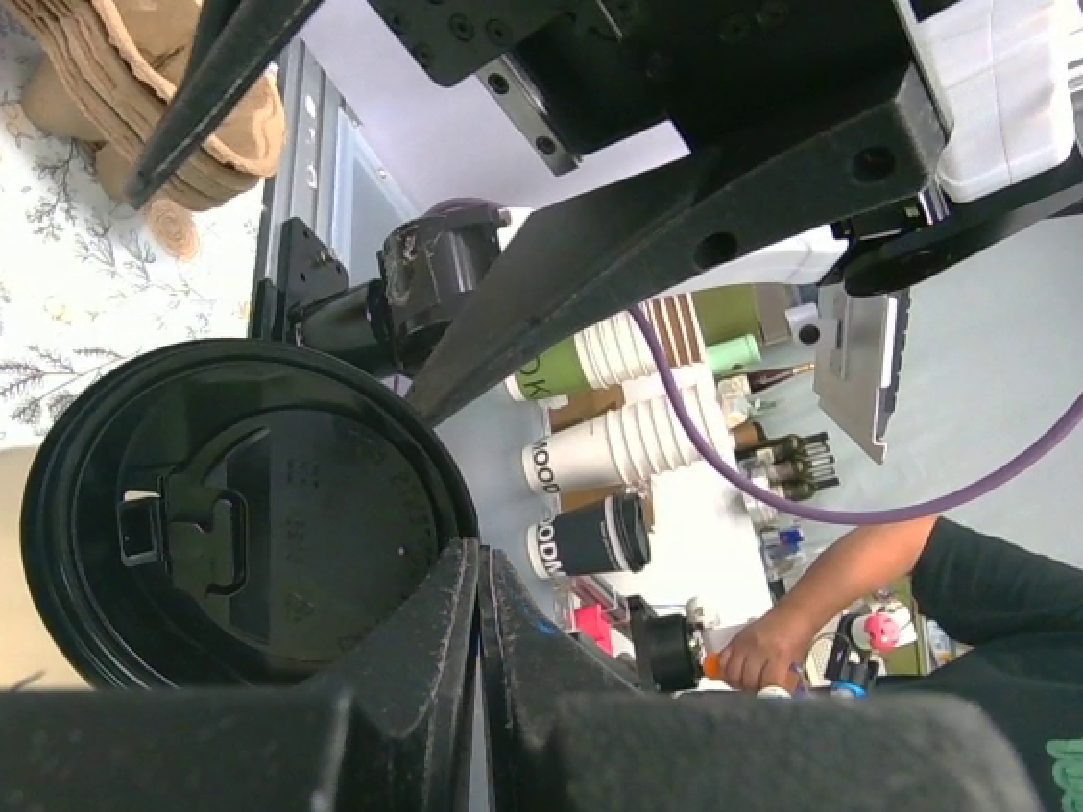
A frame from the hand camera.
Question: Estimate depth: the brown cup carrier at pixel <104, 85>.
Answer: 30.0 cm

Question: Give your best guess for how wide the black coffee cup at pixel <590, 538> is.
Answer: 6.9 cm

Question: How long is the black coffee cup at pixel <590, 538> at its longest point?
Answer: 12.9 cm

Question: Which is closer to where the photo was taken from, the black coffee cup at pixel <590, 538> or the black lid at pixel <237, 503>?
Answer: the black lid

